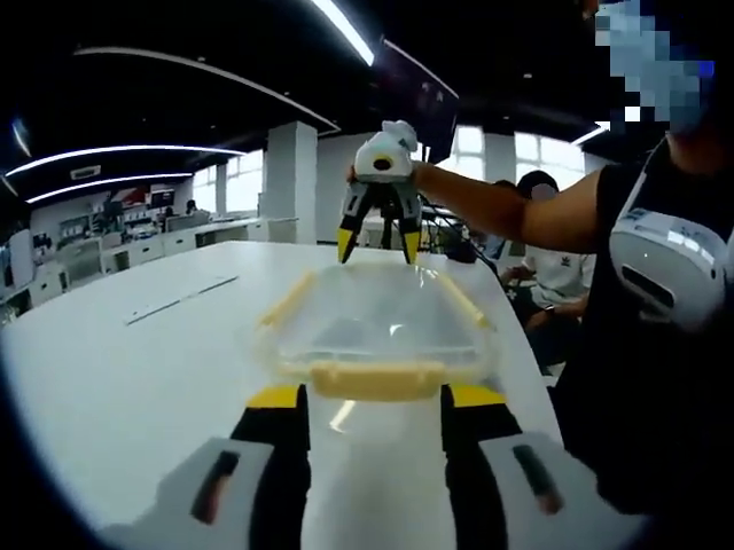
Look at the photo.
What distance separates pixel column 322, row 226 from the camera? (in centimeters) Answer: ~524.5 cm
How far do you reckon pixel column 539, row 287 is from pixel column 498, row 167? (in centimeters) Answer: ~400.3 cm
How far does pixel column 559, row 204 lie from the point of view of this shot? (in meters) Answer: ~0.291 m
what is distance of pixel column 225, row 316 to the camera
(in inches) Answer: ~12.4 in
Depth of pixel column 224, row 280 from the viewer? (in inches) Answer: ~18.8 in
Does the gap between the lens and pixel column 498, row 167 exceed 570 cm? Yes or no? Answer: no
